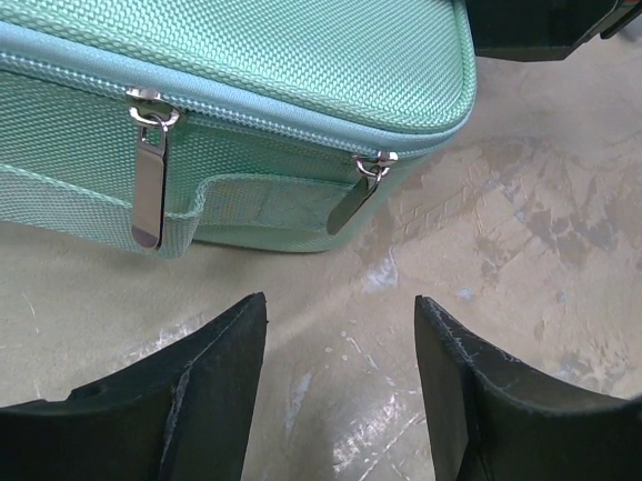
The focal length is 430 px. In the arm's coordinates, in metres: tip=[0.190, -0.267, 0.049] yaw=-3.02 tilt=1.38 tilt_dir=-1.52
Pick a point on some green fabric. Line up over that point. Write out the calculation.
Green fabric: pixel (349, 44)
Going straight down, the gripper lands at: (307, 340)
Error right in the picture ~ -0.019 m (measured parallel to the ground, though from here the point appears right of the landing spot)
Error up in the picture ~ 0.056 m
Picture right, in the arm's axes = (cos(yaw), sin(yaw)) = (cos(-3.02), sin(-3.02)) = (-0.993, -0.121)
Picture up, in the arm's axes = (-sin(yaw), cos(yaw)) = (0.121, -0.993)
Move = error right * picture right + error up * picture up = -0.019 * (-0.993, -0.121) + 0.056 * (0.121, -0.993) = (0.026, -0.053) m
New position = tip + move = (0.190, -0.267) + (0.026, -0.053) = (0.216, -0.320) m
Length of the move = sqrt(0.026**2 + (-0.053)**2) = 0.059 m
Lined up before moving (within 0.02 m)? 0.059 >= 0.02, so no
